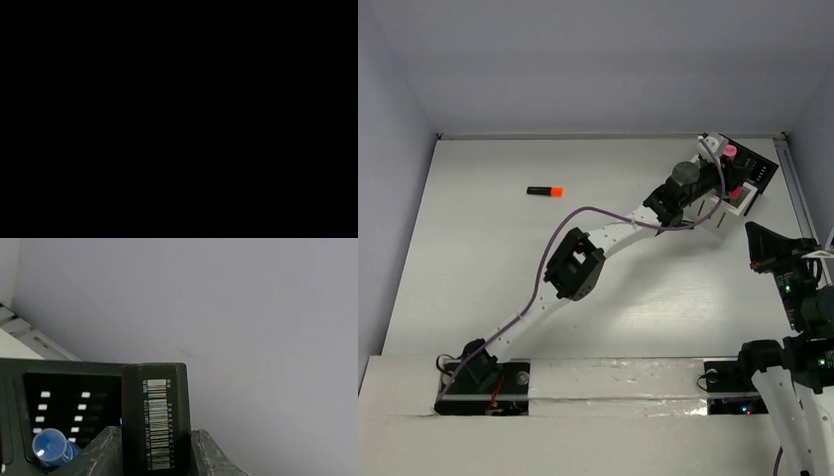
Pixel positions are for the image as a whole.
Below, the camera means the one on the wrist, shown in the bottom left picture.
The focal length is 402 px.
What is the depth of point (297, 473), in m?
0.455
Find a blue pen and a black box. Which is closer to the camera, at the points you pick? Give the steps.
Blue pen: pixel (52, 446), depth ≈ 20.2 cm
Black box: pixel (7, 372), depth ≈ 24.4 cm
Depths: 20.2 < 24.4
Closer: blue pen
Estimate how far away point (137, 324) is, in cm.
46.9
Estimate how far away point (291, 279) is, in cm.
36.7
